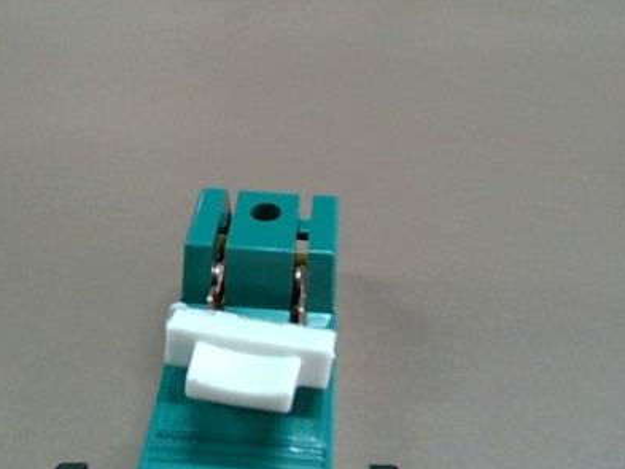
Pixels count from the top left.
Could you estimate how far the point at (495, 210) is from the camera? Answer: 26.1 centimetres
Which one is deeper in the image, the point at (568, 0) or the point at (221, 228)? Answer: the point at (568, 0)
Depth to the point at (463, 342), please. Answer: 20.2 centimetres
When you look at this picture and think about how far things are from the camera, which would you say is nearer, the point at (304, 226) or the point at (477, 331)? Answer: the point at (304, 226)
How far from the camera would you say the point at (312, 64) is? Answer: 36.5 centimetres
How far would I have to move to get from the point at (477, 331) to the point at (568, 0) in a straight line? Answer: 35.6 centimetres
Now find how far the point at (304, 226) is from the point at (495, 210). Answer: 11.6 centimetres
